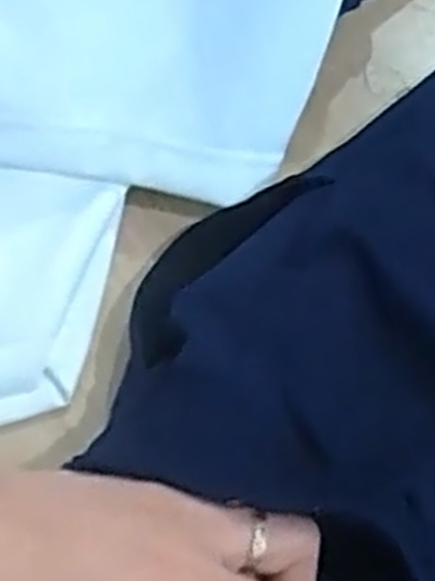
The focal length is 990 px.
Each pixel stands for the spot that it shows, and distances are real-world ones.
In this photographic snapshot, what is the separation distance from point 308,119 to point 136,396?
0.534 ft

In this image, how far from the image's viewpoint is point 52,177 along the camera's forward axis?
1.368 feet

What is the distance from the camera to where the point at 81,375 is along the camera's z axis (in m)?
0.411

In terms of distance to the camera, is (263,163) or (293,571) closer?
(293,571)

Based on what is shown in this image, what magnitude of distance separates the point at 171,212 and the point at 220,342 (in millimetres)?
92

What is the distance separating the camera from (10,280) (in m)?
0.414

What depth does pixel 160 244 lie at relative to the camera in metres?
0.436

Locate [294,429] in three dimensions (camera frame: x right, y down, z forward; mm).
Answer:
(28, 48, 361)

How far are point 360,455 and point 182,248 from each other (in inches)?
4.65

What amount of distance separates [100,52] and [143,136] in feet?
0.131

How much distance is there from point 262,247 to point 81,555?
0.482 feet

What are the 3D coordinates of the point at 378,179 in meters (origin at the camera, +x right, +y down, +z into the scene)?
(0.067, -0.046, 0.409)

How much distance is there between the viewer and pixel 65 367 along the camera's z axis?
1.346 feet

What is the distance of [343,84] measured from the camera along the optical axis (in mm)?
469

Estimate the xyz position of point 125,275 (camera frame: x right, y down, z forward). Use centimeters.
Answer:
(-3.9, -0.7, 42.8)

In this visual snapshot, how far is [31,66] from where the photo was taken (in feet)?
1.278

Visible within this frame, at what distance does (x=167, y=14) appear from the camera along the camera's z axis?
389 mm

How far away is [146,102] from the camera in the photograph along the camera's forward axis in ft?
1.324

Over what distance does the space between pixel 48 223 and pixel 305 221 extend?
0.348 feet

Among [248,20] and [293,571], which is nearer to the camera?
[293,571]
